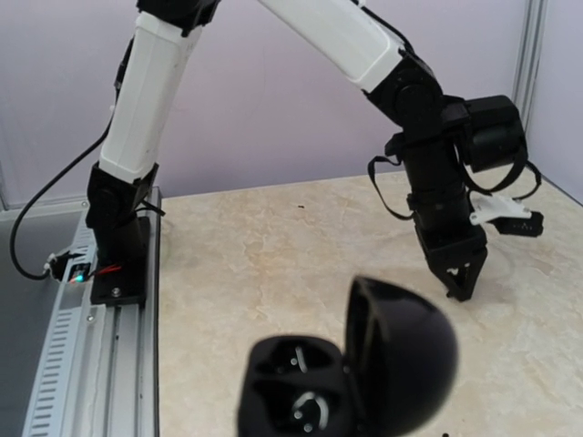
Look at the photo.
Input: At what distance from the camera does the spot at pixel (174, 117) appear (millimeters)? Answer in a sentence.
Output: From where the picture was taken, the spot at pixel (174, 117) is about 765 mm away.
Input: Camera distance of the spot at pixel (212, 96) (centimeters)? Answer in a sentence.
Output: The camera is separated from the spot at pixel (212, 96) by 76.4 cm.
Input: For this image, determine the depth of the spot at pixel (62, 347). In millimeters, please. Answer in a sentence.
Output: The distance from the camera to the spot at pixel (62, 347) is 480 mm.
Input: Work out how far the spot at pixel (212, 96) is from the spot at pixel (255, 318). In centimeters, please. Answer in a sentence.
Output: Going straight from the spot at pixel (212, 96) to the spot at pixel (255, 318) covers 40.8 cm.
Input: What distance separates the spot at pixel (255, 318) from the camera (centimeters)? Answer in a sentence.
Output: The distance between the lens and the spot at pixel (255, 318) is 52.5 cm.
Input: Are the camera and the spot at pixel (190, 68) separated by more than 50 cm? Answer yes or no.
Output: yes
